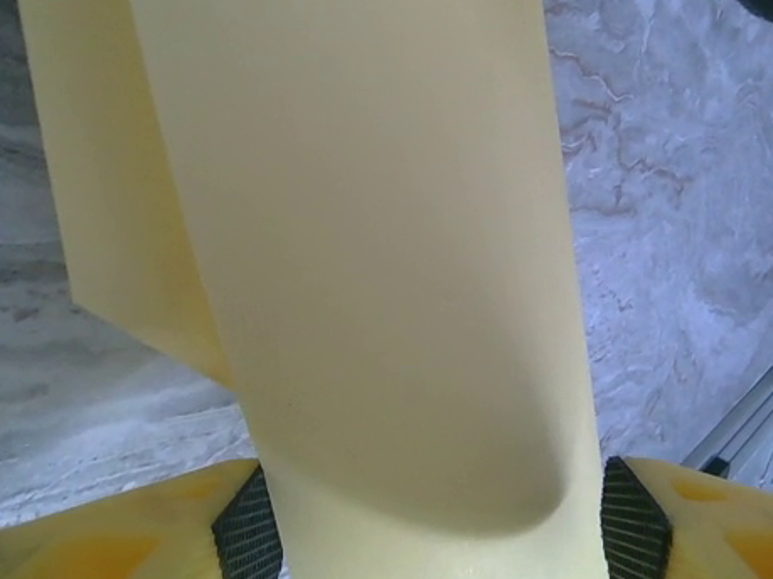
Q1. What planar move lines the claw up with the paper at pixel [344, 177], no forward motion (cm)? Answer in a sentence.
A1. The planar move that aligns the end effector with the paper at pixel [344, 177] is 1.2 cm to the left and 4.6 cm up.

